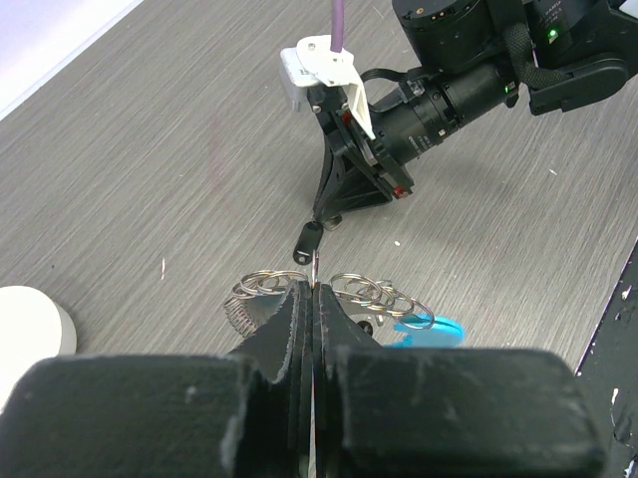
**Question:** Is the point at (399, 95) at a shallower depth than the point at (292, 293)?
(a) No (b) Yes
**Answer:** (a)

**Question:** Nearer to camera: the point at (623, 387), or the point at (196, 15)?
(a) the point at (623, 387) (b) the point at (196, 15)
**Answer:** (a)

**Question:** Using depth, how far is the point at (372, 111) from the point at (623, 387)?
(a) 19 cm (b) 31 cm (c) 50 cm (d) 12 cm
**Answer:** (b)

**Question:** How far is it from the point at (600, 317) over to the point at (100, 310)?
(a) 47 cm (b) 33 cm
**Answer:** (a)

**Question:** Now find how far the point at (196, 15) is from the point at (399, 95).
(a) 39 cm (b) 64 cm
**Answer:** (a)

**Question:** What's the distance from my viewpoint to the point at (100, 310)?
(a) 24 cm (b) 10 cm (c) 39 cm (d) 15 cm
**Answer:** (c)

